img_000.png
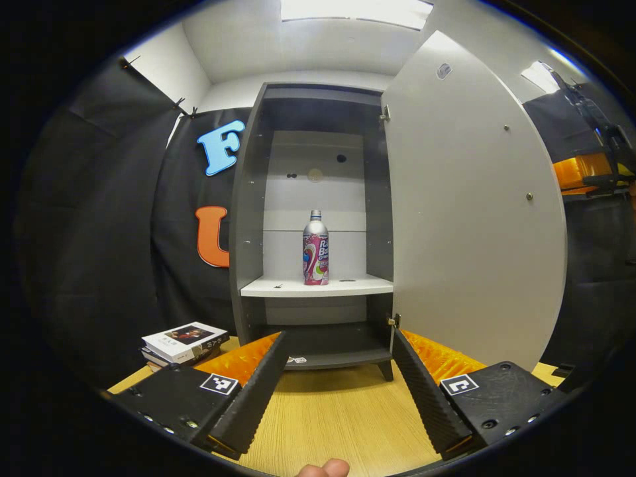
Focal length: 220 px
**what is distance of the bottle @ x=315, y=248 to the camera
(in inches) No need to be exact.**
19 inches

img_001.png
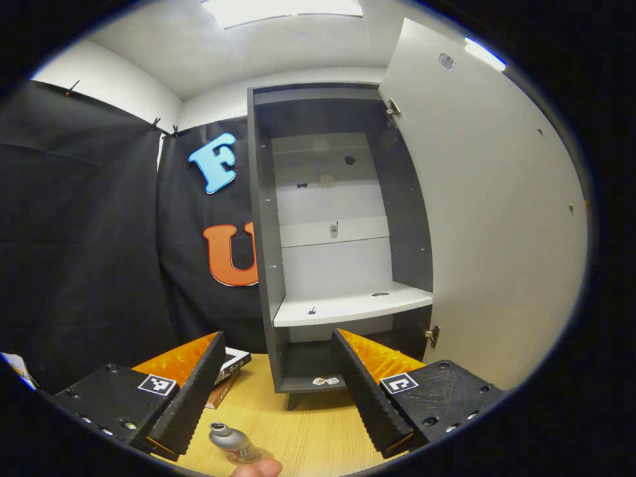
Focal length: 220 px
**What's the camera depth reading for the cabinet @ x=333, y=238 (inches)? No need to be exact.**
25 inches

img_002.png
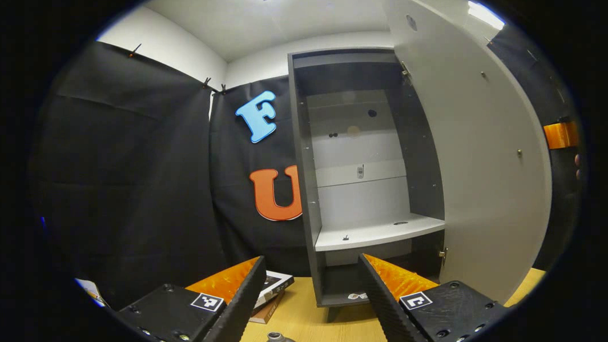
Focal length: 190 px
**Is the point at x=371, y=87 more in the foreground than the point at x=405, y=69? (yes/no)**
no

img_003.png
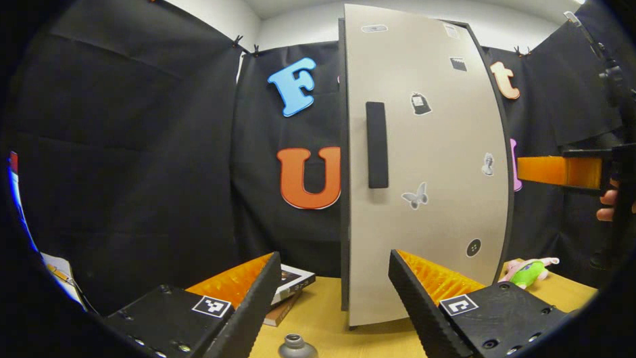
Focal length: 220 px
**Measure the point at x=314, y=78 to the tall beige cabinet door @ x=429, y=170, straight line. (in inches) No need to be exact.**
35 inches

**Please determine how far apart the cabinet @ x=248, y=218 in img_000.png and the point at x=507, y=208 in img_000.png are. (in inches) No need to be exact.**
20 inches

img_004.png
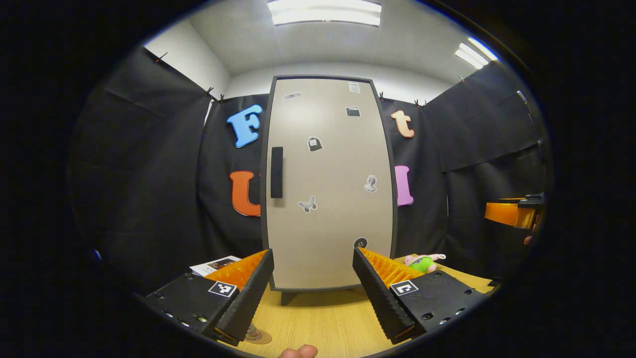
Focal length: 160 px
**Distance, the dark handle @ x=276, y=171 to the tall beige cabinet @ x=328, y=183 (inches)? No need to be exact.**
5 inches

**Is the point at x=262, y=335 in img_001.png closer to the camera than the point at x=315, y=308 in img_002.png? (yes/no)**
no

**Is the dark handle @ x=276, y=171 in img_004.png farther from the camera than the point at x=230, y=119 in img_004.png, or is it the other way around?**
the point at x=230, y=119 in img_004.png

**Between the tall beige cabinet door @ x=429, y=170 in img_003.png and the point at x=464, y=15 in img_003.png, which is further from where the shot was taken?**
the point at x=464, y=15 in img_003.png

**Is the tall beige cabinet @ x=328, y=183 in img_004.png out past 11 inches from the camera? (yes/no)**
yes

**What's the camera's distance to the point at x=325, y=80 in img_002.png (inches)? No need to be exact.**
22 inches

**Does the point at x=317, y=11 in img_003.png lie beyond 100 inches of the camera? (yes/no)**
no

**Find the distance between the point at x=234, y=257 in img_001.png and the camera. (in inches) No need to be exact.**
31 inches

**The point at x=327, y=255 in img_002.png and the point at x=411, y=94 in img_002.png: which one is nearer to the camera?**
the point at x=411, y=94 in img_002.png

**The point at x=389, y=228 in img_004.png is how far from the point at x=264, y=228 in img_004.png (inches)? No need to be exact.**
14 inches

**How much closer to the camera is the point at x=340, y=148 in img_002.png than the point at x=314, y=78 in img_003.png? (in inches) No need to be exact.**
13 inches

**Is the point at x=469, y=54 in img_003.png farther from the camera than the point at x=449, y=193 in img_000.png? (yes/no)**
yes

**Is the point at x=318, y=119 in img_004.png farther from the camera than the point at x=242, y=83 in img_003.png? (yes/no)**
no

